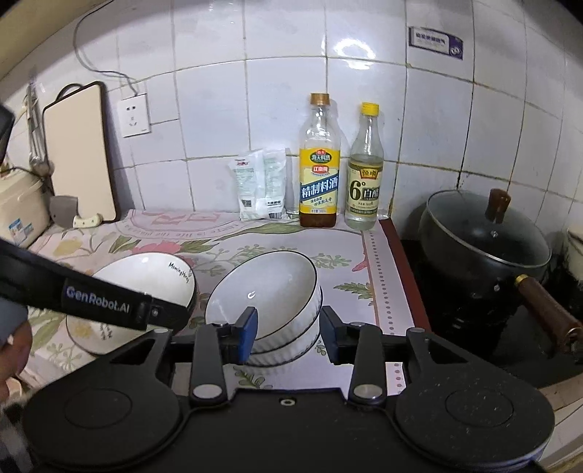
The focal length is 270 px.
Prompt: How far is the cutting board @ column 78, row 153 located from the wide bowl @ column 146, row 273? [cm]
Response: 44.0 cm

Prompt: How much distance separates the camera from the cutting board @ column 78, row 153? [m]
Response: 0.511 m

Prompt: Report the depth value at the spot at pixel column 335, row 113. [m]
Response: 0.464 m

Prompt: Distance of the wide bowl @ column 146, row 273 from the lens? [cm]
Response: 39.6 cm

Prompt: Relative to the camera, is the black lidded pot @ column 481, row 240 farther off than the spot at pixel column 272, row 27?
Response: no

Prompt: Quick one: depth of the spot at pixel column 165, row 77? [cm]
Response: 43.9 cm

